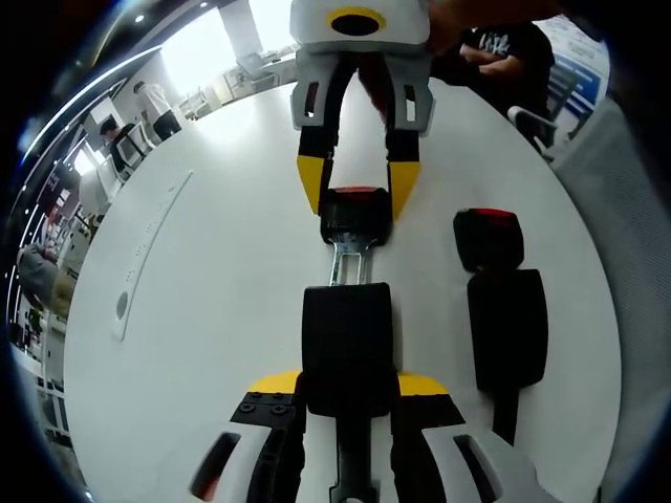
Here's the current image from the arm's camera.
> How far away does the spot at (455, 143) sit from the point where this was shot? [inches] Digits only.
8.5
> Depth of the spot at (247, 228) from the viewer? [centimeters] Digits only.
19.2
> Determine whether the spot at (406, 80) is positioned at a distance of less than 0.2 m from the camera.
Yes.
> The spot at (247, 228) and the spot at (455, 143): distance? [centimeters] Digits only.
25.3
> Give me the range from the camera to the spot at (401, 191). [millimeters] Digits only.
148
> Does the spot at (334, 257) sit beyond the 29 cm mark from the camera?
No.
